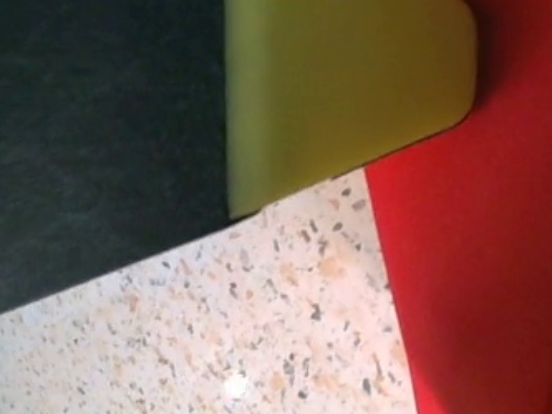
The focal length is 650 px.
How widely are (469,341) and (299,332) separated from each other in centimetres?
4.1

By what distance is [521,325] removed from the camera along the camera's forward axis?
0.096 metres

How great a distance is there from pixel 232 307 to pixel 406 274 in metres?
0.052

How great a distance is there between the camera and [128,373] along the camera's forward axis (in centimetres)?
19.1

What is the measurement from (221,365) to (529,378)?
8.0 cm

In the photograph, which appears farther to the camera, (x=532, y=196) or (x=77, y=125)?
(x=532, y=196)

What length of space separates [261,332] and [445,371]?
0.047 meters

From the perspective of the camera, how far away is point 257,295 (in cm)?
14.1

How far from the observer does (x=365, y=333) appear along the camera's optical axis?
12.2 centimetres

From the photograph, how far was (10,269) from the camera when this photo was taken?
2.75 inches

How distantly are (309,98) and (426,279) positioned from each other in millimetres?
48

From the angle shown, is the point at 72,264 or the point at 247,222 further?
the point at 247,222

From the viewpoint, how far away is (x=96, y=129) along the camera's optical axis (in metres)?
0.067

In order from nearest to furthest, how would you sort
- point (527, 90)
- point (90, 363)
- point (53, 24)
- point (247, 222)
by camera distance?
point (53, 24), point (527, 90), point (247, 222), point (90, 363)

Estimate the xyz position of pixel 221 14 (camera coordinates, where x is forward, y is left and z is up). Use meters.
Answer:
(0.065, 0.005, 0.019)

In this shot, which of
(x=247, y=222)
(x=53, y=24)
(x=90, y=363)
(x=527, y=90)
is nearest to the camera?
(x=53, y=24)

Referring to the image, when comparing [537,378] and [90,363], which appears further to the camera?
[90,363]

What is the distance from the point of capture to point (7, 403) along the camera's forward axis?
275 millimetres

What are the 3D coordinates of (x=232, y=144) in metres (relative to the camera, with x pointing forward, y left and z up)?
(0.068, 0.004, 0.006)

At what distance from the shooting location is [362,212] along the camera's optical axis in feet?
0.378

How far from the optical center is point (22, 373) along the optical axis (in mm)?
253

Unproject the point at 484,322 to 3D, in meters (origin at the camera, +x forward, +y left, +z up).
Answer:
(0.101, -0.033, -0.018)
